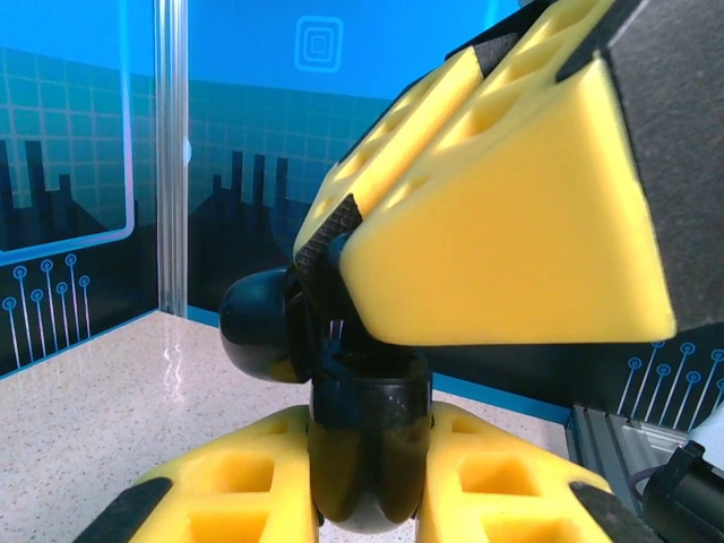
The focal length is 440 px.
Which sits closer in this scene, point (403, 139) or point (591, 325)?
point (591, 325)

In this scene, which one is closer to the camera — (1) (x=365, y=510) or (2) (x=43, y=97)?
(1) (x=365, y=510)

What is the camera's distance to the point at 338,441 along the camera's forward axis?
0.067 metres

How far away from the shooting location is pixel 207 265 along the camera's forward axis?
2.709 ft

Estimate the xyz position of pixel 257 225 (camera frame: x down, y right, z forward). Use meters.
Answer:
(-0.079, -0.183, 0.770)

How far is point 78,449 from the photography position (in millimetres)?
463

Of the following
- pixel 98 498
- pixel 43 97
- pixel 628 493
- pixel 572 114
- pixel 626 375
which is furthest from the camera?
pixel 626 375

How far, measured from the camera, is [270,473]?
0.225 feet

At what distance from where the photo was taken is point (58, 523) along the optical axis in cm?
38.0

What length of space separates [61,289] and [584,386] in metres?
0.790

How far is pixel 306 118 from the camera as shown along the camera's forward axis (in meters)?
0.693

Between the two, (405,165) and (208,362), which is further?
(208,362)

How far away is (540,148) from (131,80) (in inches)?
31.41

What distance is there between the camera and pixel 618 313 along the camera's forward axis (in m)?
0.052

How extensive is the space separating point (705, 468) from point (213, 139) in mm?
764

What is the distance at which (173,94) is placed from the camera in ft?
2.403

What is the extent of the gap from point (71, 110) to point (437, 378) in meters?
0.666

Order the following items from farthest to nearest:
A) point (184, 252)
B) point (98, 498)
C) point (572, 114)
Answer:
point (184, 252), point (98, 498), point (572, 114)

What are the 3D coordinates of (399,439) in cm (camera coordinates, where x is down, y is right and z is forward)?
(2.5, 0.6, 6.6)

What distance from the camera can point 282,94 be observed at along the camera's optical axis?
27.41 inches

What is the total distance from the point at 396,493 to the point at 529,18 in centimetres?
10.0

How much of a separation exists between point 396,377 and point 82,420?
22.54 inches

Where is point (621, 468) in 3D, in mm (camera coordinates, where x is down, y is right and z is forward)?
(243, 318, 534)
